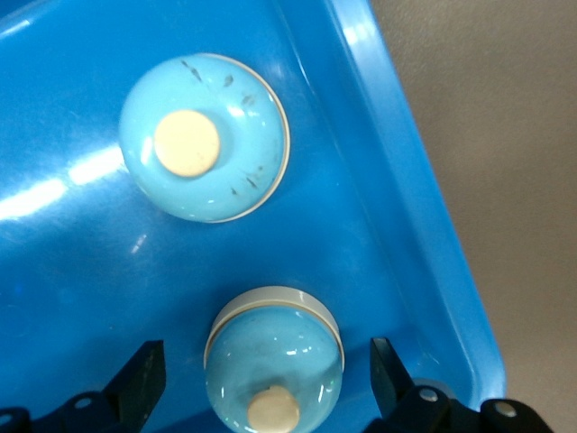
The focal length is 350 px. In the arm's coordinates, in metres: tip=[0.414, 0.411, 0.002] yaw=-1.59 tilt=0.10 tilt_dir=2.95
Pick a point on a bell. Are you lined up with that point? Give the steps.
Bell: at (272, 356)
Going straight down, the gripper lands at: (267, 344)
Error right in the picture ≈ 0.004 m
Error up in the picture ≈ 0.014 m (as if seen from straight overhead; perspective puts the point's pixel below the landing spot)
Picture right, in the arm's axes = (cos(yaw), sin(yaw)) = (cos(-1.59), sin(-1.59)) = (-0.019, -1.000)
Picture up, in the arm's axes = (-sin(yaw), cos(yaw)) = (1.000, -0.019)
Move = error right × picture right + error up × picture up = 0.004 × (-0.019, -1.000) + 0.014 × (1.000, -0.019) = (0.014, -0.004) m
Goal = tip + move = (0.414, 0.411) + (0.014, -0.004) = (0.428, 0.407) m
Length of the move = √(0.014² + (-0.004)²) = 0.015 m
Lined up (within 0.02 m)? 0.015 < 0.02, so yes
